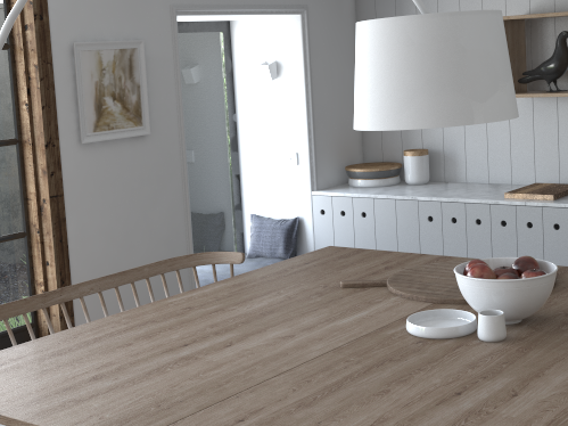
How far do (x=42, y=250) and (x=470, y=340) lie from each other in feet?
8.13

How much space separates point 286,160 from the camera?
20.5ft

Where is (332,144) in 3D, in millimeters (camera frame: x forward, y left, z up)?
(6314, -308, 435)

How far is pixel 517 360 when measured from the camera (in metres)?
2.70

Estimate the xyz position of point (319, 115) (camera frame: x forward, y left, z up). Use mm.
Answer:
(6190, -217, 602)

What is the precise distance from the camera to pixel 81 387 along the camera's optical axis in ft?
9.01

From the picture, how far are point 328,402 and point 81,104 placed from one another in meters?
2.67

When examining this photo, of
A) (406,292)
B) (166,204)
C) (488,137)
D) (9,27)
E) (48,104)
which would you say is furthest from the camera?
(488,137)

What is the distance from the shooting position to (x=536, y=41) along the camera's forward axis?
5673 millimetres

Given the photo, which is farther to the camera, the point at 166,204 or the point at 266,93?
the point at 266,93

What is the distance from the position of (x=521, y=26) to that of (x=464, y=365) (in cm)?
344

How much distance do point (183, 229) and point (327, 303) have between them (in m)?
2.02

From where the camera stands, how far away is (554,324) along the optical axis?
3.01 m

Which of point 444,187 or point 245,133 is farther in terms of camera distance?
point 245,133

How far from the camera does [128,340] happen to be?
3.17m

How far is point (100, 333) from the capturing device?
328 centimetres

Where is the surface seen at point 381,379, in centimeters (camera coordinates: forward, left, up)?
(262, -26, -43)

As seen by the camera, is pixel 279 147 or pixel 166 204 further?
pixel 279 147

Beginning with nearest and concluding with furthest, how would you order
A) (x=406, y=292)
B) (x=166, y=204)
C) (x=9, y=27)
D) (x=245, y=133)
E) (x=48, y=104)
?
(x=9, y=27) → (x=406, y=292) → (x=48, y=104) → (x=166, y=204) → (x=245, y=133)

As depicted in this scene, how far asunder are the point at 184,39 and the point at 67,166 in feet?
5.40

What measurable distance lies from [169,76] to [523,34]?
6.73 feet

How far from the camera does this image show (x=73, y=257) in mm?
4791

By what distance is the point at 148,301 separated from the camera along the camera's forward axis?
5.18m
